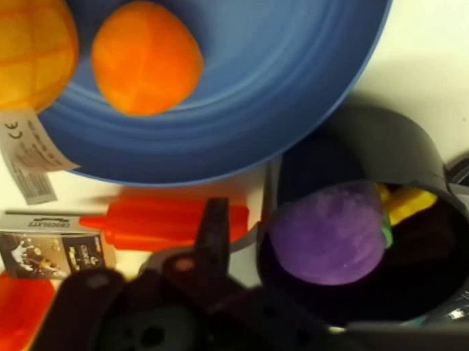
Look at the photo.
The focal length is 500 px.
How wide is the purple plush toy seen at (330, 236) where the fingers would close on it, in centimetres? About 6.2 cm.
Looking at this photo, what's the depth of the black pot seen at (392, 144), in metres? About 0.257 m.
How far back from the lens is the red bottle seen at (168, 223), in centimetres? About 32.7 cm.
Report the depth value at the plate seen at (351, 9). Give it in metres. About 0.253 m.
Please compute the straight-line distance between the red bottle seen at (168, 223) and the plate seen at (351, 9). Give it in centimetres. About 17.7 cm.
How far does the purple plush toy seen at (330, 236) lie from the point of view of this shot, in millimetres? About 254 mm.
